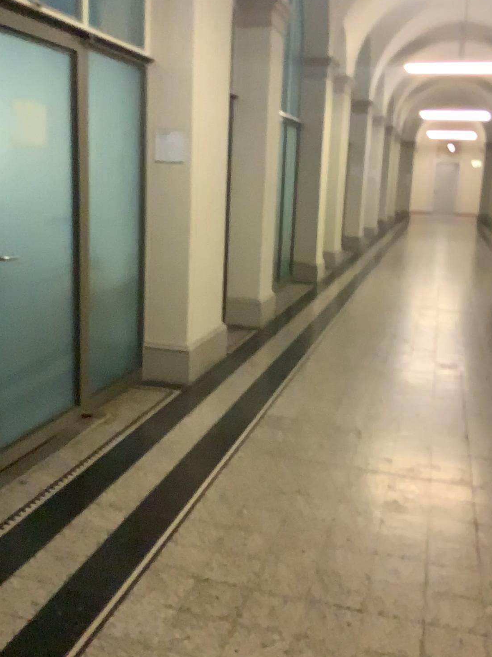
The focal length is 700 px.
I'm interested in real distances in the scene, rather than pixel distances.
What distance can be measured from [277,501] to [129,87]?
8.96 ft

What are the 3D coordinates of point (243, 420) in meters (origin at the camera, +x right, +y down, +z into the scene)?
(-0.01, 0.56, 4.32)

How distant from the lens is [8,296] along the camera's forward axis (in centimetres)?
337

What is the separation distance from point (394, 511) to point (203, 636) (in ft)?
4.04

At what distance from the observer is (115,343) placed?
4.60m

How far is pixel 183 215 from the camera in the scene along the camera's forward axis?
4.81 meters

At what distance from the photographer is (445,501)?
335 cm

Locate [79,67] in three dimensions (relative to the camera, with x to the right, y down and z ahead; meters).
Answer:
(-0.90, -1.41, 3.74)

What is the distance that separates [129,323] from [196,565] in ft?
7.54

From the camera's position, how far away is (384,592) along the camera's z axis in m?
2.60

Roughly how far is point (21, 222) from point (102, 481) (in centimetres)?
132

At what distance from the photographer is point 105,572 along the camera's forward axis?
264 centimetres

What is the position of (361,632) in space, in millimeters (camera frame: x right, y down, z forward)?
(380, 1002, 2369)

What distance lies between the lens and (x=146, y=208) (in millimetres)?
4749

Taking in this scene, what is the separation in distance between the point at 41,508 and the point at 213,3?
3.44 metres

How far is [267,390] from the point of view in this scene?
488 cm

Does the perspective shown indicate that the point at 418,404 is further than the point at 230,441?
Yes

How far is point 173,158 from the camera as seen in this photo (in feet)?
15.5

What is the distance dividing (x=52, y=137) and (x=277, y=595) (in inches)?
99.6
